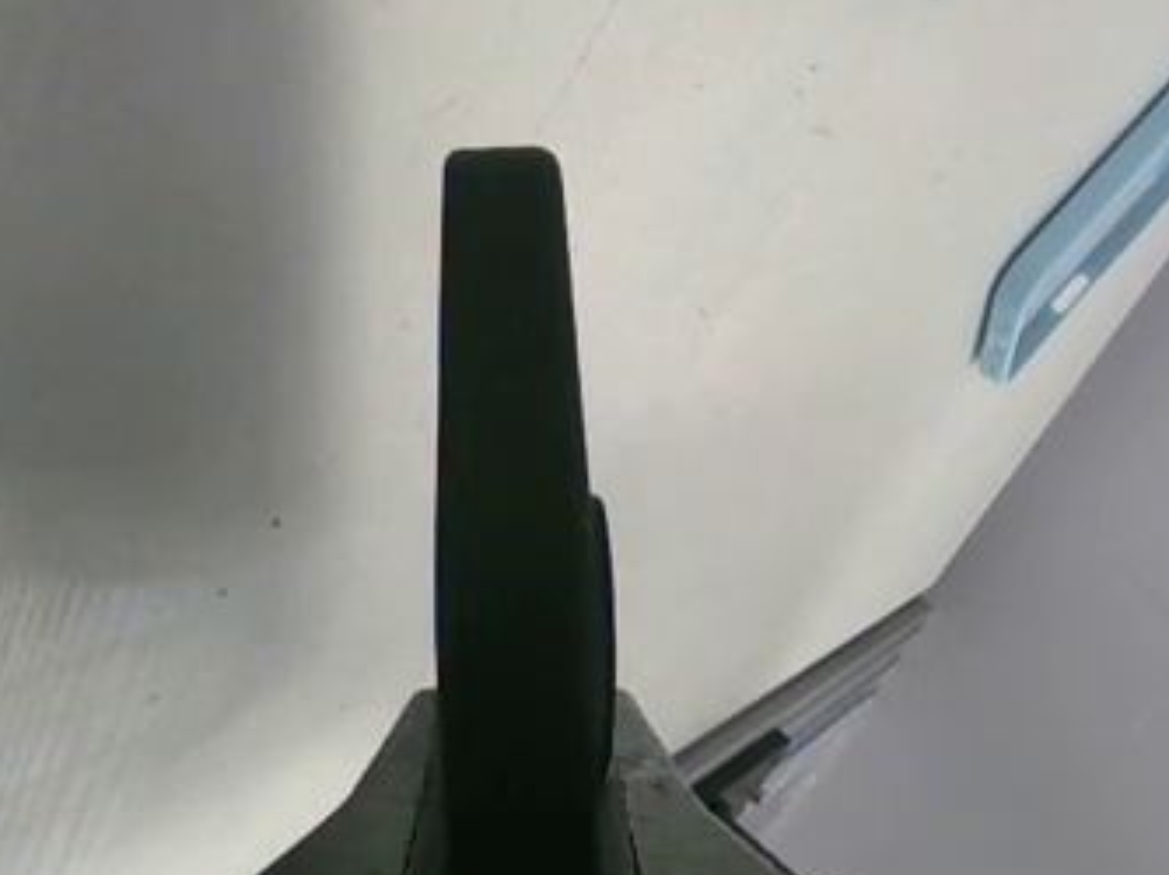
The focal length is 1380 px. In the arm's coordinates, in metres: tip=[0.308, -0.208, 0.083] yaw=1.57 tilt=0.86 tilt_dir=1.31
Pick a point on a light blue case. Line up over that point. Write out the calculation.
Light blue case: at (1146, 166)
Spot straight below the gripper: (142, 385)
Offset right in the picture ≈ 0.353 m
Offset up in the picture ≈ -0.220 m (measured parallel to the ground, though from here the point appears above the landing spot)
Picture right, in the arm's axes = (cos(yaw), sin(yaw)) = (cos(1.57), sin(1.57)) = (0.001, 1.000)
Picture up, in the arm's axes = (-sin(yaw), cos(yaw)) = (-1.000, 0.001)
Move = offset right × picture right + offset up × picture up = 0.353 × (0.001, 1.000) + (-0.220) × (-1.000, 0.001) = (0.220, 0.353) m
New position = tip + move = (0.308, -0.208) + (0.220, 0.353) = (0.528, 0.145) m
Length of the move = √(0.220² + 0.353²) = 0.416 m
Lined up before the move (within 0.02 m)? 0.416 ≥ 0.02, so no
